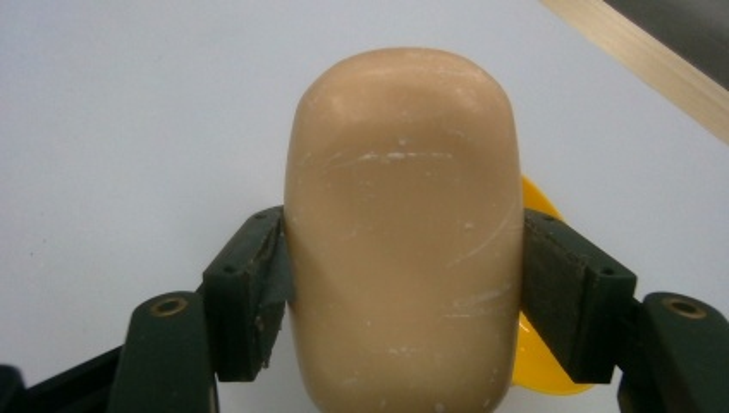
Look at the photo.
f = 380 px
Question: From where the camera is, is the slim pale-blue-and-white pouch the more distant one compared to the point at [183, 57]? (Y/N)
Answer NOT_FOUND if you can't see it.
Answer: NOT_FOUND

